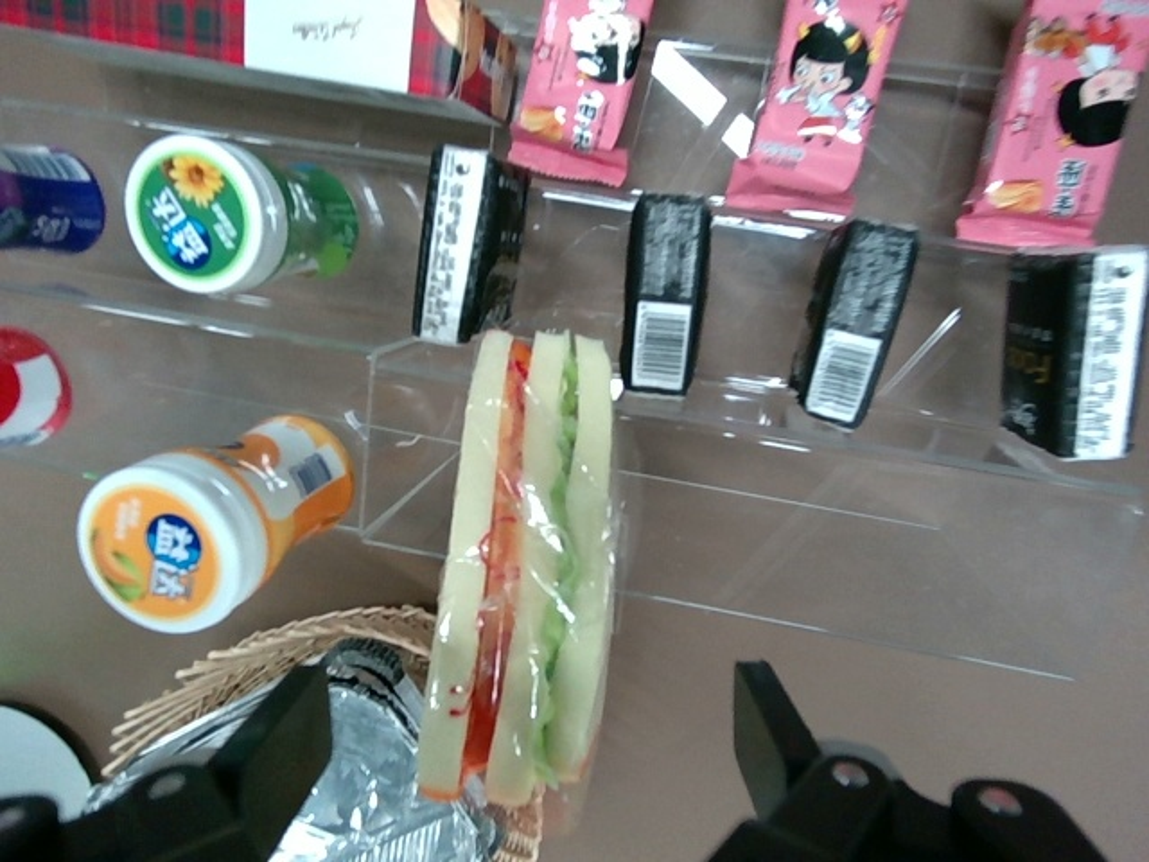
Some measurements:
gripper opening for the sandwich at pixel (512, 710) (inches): 2.0
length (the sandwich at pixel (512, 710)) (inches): 5.9
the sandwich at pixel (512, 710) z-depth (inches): 7.6
